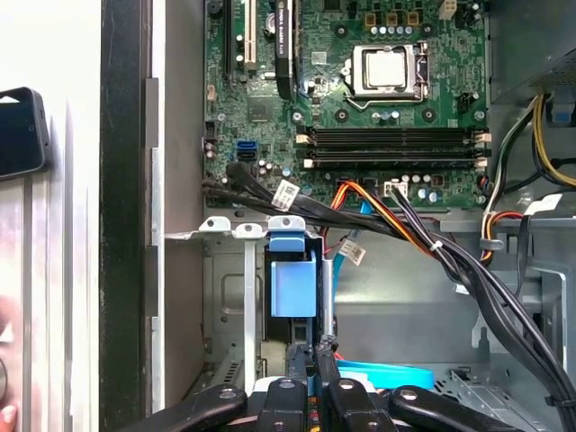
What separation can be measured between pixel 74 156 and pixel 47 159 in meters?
0.02

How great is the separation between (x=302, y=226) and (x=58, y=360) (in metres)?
0.31

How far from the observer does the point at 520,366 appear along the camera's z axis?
0.27m

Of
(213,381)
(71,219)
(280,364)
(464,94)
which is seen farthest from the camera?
(71,219)

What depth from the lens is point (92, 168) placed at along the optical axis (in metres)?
0.33

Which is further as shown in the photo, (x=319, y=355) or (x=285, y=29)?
(x=285, y=29)

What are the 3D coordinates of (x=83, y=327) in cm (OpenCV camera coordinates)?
(-19.3, 10.1, 33.2)

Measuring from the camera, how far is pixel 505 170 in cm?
30.1

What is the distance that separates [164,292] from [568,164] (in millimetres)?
349

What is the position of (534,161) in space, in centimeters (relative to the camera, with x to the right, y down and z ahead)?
(19.8, -4.7, 28.3)

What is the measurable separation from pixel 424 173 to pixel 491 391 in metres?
0.19

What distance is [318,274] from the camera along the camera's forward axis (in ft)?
0.58

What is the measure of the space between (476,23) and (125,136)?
311 mm

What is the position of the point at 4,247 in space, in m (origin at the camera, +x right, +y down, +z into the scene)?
(-0.270, 0.026, 0.335)

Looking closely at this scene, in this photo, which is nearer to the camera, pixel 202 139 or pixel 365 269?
pixel 202 139

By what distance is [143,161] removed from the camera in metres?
0.16

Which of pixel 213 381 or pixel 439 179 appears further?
pixel 439 179

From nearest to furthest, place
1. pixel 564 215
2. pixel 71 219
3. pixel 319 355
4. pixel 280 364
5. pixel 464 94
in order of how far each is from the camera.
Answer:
pixel 319 355
pixel 280 364
pixel 564 215
pixel 464 94
pixel 71 219

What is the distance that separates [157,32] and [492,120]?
28.7 cm

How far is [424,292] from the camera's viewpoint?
0.32m

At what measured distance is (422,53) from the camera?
30.4cm

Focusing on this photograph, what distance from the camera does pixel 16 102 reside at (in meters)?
0.32

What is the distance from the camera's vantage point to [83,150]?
0.33 meters
